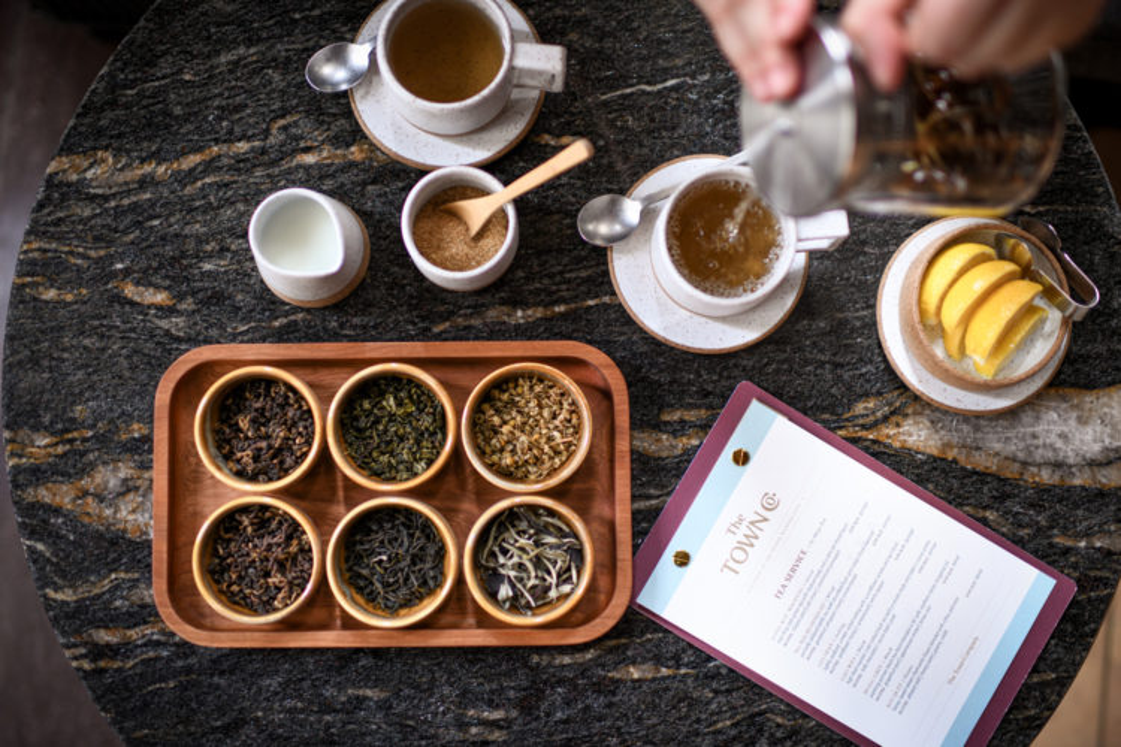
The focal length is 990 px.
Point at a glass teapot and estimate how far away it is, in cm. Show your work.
Pixel: (905, 138)
Edges: (743, 138), (1060, 138)
Apparent span = 1060 - 743 = 317 px
Physical span ≈ 14.9 cm
Depth = focal length · physical span / apparent span = 990 · 14.9 / 317 = 46.5 cm
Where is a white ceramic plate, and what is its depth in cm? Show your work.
Pixel: (668, 311)
Edges: (628, 193), (755, 342)
Apparent span = √((755 - 628)² + (342 - 193)²) = 196 px
Physical span ≈ 12.9 cm
Depth = focal length · physical span / apparent span = 990 · 12.9 / 196 = 65.2 cm
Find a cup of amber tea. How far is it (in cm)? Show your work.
Pixel: (731, 242)
Edges: (650, 257), (846, 221)
Apparent span = √((846 - 650)² + (257 - 221)²) = 199 px
Physical span ≈ 12.6 cm
Depth = focal length · physical span / apparent span = 990 · 12.6 / 199 = 62.7 cm
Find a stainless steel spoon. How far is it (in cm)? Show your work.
Pixel: (630, 209)
Edges: (580, 233), (776, 130)
Apparent span = √((776 - 580)² + (233 - 130)²) = 221 px
Physical span ≈ 14.5 cm
Depth = focal length · physical span / apparent span = 990 · 14.5 / 221 = 65.0 cm
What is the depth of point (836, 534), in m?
0.65
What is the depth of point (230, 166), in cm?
66.3
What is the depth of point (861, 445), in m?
0.66
